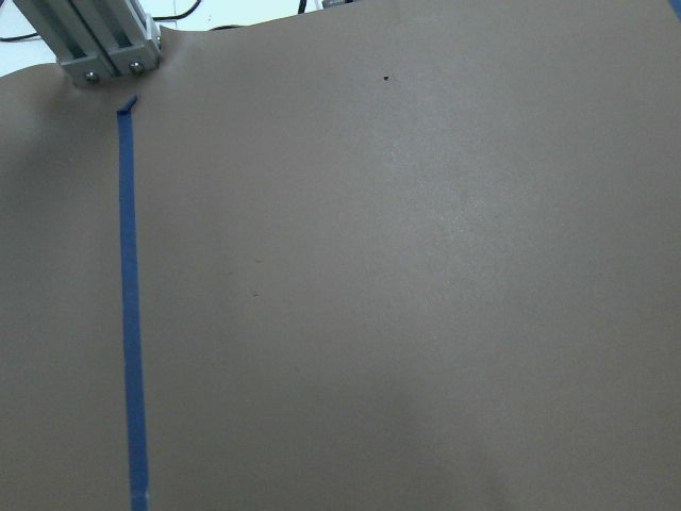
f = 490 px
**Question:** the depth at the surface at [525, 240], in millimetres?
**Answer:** 291 millimetres.

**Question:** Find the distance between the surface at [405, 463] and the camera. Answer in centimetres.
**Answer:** 24.9 centimetres.

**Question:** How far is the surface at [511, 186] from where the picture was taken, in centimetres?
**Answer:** 30.5 centimetres.

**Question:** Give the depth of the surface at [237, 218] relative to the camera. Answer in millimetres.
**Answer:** 313 millimetres.

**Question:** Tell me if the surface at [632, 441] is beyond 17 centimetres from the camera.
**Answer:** Yes.

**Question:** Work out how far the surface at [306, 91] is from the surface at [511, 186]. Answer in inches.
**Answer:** 6.1 inches.

